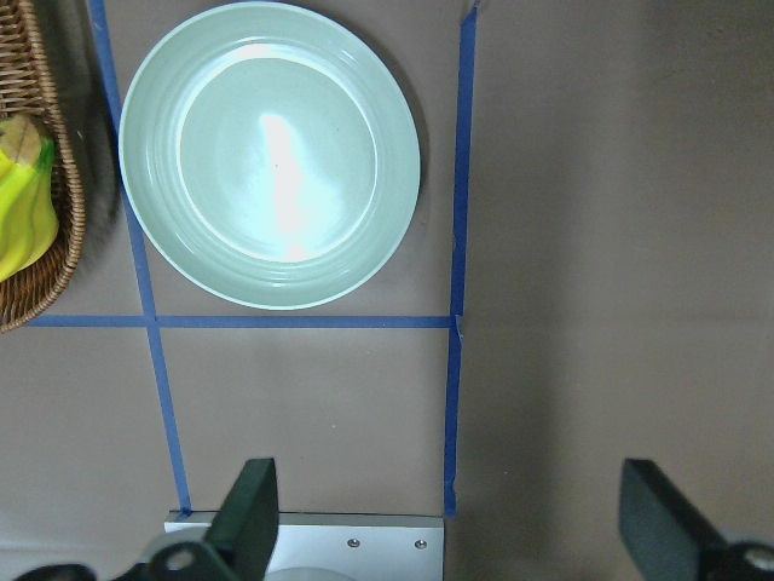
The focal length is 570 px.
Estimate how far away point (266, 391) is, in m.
0.461
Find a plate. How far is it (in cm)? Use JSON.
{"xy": [270, 145], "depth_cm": 38.2}
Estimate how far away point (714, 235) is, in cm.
40.4
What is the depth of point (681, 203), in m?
0.396
